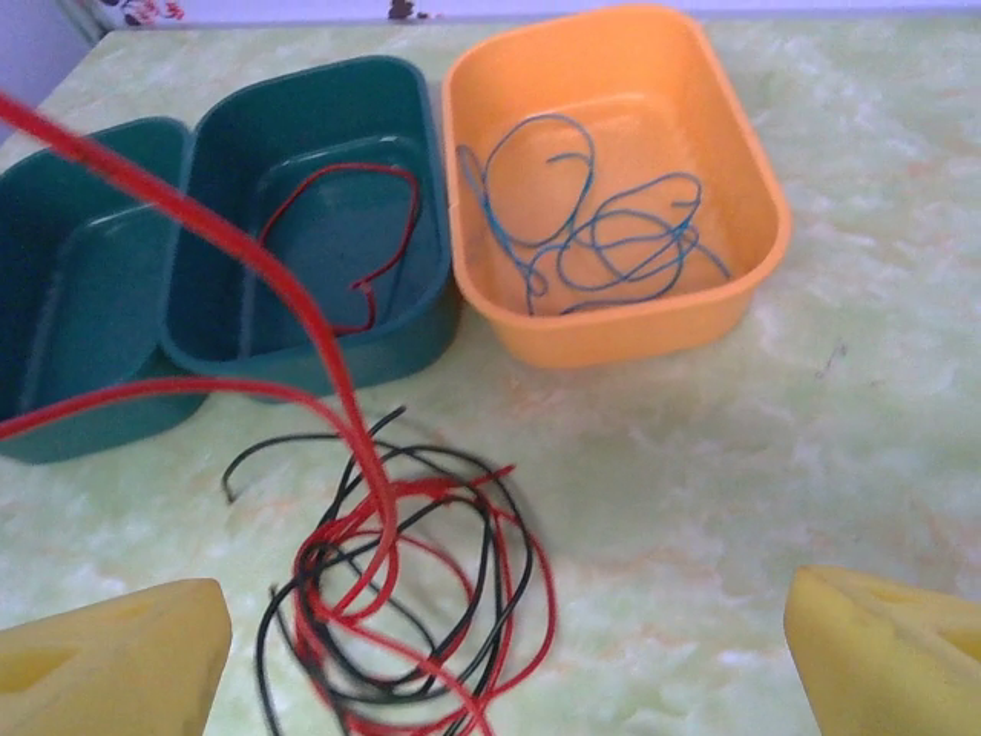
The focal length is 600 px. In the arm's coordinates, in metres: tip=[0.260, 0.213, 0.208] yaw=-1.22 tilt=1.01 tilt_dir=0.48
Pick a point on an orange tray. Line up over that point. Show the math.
Orange tray: pixel (767, 253)
Where the gripper would land: (595, 693)
Offset right in the image ≈ 0.102 m
Offset up in the image ≈ 0.173 m
Image right, in the arm's axes = (cos(yaw), sin(yaw)) = (cos(-1.22), sin(-1.22)) = (0.344, -0.939)
Image up, in the arm's axes = (-sin(yaw), cos(yaw)) = (0.939, 0.344)
Move = offset right * image right + offset up * image up = 0.102 * (0.344, -0.939) + 0.173 * (0.939, 0.344) = (0.198, -0.036) m
Target = tip + move = (0.260, 0.213) + (0.198, -0.036) = (0.458, 0.177) m
Distance to move = sqrt(0.198^2 + (-0.036)^2) = 0.201 m
Lined up before moving (within 0.02 m)? 0.201 >= 0.02, so no
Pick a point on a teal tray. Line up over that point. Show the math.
Teal tray: pixel (437, 330)
Where the gripper would land: (595, 693)
Offset right in the image ≈ -0.065 m
Offset up in the image ≈ 0.173 m
Image right, in the arm's axes = (cos(yaw), sin(yaw)) = (cos(-1.22), sin(-1.22)) = (0.344, -0.939)
Image up, in the arm's axes = (-sin(yaw), cos(yaw)) = (0.939, 0.344)
Move = offset right * image right + offset up * image up = -0.065 * (0.344, -0.939) + 0.173 * (0.939, 0.344) = (0.140, 0.121) m
Target = tip + move = (0.260, 0.213) + (0.140, 0.121) = (0.400, 0.334) m
Distance to move = sqrt(0.140^2 + 0.121^2) = 0.185 m
Lined up before moving (within 0.02 m)? 0.185 >= 0.02, so no
